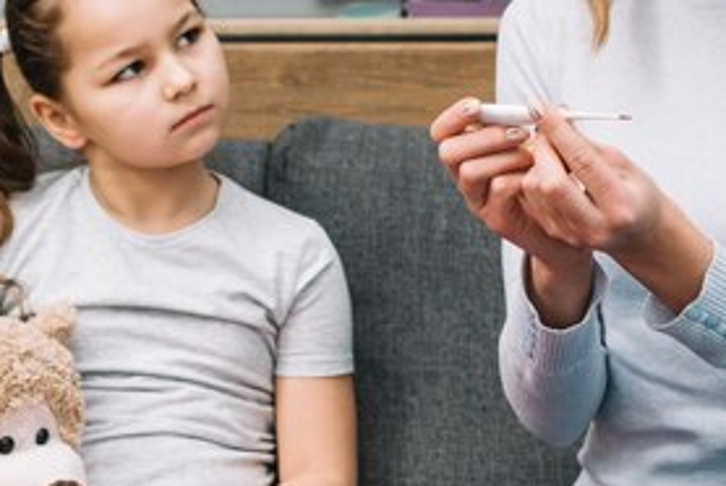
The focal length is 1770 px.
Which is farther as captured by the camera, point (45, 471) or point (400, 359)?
point (400, 359)

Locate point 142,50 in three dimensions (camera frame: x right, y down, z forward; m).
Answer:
(-0.20, -0.17, 1.55)

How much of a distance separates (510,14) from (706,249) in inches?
16.1

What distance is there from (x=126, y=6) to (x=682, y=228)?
0.62m

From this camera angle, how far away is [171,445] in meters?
1.54

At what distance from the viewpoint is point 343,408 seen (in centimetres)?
160

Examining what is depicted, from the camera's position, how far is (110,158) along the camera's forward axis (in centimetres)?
163

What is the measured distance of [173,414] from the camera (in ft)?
5.07

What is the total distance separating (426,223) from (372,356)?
14 cm

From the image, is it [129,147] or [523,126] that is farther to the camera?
[129,147]

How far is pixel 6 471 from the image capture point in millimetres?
1412

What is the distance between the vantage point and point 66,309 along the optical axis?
152 cm

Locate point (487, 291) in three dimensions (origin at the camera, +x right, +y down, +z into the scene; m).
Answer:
(0.12, 0.05, 1.70)

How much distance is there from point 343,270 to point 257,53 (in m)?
0.33

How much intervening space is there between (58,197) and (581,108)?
0.52 metres

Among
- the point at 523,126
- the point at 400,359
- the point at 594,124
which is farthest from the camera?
the point at 400,359

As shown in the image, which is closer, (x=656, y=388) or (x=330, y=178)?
(x=656, y=388)

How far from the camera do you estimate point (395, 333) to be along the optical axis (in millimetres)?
1684

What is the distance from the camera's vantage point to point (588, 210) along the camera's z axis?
1.10m

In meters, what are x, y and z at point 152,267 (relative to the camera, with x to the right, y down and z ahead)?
(-0.19, 0.02, 1.60)

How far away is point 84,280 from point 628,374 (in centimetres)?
51

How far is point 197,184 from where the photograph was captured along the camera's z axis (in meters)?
1.64

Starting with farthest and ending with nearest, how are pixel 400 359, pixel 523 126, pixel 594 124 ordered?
pixel 400 359 → pixel 594 124 → pixel 523 126
